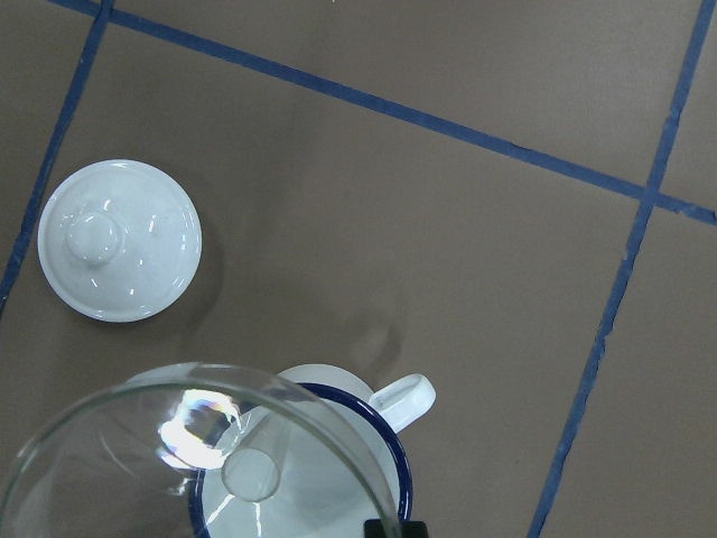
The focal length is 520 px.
Operator: Quick one: depth of pixel [417, 511]?
Robot: 14.0 inches
Operator: Is the point located at [402, 400] less than 7.4 inches away from where the picture was taken?
Robot: nope
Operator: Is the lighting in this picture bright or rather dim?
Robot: Rather dim
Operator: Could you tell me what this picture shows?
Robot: It looks down on a brownish surface crossed by dark blue lines, with a round white lid with a knob, a white piece with a dark blue rim and a handle, and a clear, curved, see-through object in front.
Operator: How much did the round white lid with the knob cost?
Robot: The photo can't tell me what the lid cost.
Operator: How far is pixel [81, 410] from me, looking through this camera?
Robot: 7.9 inches
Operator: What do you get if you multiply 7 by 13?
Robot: Multiplying 7 by 13 gives 91.
